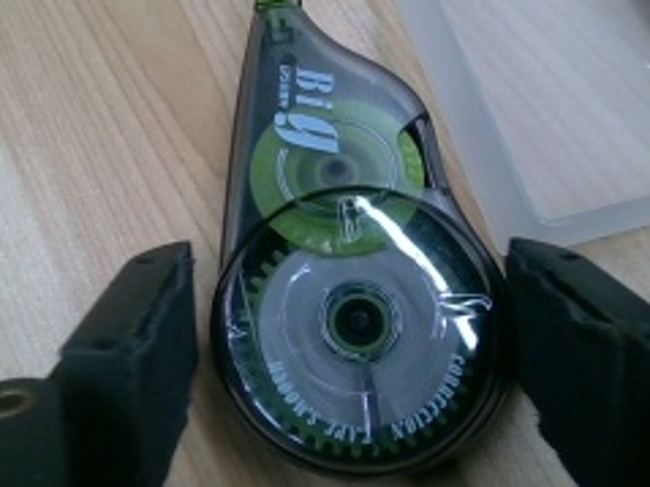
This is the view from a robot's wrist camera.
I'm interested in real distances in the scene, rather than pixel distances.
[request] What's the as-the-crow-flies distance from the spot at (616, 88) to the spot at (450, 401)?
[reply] 8.6 cm
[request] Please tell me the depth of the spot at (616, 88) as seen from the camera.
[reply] 12.9 cm
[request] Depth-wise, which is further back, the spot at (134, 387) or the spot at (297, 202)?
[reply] the spot at (297, 202)
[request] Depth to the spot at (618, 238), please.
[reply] 11.8 cm
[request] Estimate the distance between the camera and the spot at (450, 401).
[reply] 8.0 cm
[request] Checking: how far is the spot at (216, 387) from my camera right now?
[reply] 9.8 cm
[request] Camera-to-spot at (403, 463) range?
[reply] 7.9 cm
